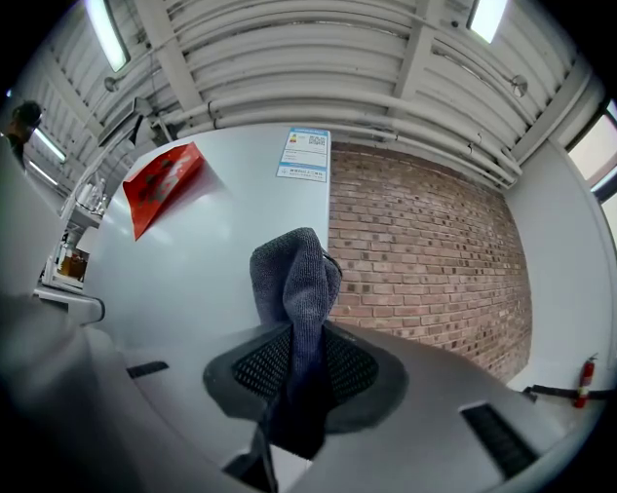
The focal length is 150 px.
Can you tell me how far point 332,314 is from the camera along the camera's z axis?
67.1 cm

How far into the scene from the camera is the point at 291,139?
207 mm

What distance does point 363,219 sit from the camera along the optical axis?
851 millimetres

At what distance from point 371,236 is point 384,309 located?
407 mm

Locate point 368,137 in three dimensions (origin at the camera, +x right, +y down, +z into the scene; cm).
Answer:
(53.8, -97.5, 110.0)

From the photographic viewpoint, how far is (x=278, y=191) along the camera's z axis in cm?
16.8

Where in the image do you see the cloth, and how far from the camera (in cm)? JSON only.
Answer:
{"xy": [295, 288], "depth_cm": 10.1}

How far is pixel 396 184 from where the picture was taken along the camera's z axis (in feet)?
3.16

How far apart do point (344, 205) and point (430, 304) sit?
0.78 metres

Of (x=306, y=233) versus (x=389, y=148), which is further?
(x=389, y=148)

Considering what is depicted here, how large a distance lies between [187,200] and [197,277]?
10.9 centimetres

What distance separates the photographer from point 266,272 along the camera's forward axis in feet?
0.38

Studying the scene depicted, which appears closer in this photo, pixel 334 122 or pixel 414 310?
pixel 414 310

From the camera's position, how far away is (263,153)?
0.19m

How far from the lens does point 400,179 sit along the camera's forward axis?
98.3 cm

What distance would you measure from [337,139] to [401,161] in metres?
0.59

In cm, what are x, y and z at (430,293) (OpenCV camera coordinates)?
(70.3, 26.9, 68.6)

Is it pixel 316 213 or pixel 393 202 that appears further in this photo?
pixel 393 202
